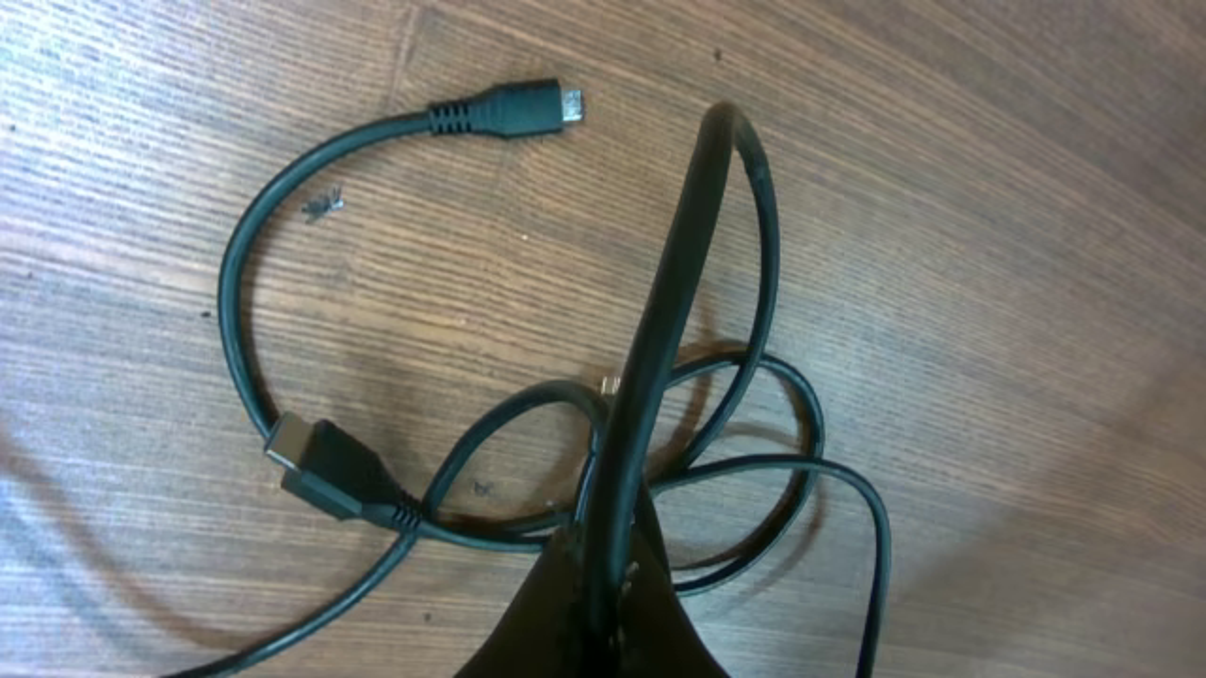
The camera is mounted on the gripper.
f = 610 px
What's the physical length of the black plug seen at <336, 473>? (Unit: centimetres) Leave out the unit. 5.3
